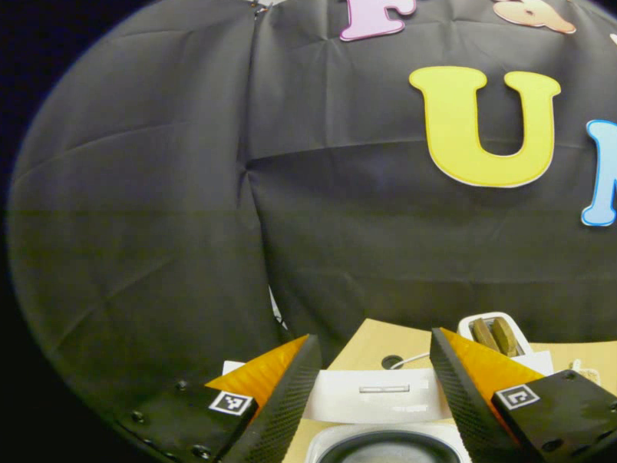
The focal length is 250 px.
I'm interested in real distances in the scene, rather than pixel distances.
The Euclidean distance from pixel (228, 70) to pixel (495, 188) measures 89.5 centimetres.
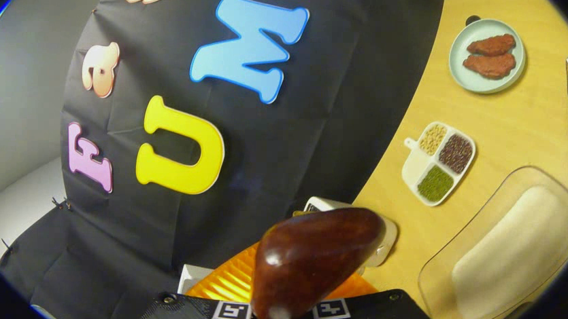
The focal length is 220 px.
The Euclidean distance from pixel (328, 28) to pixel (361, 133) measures 37.0 centimetres.
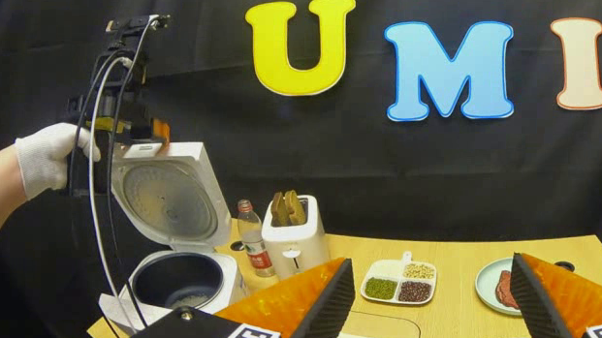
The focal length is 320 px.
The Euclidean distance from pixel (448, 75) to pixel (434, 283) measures 58.2 centimetres.
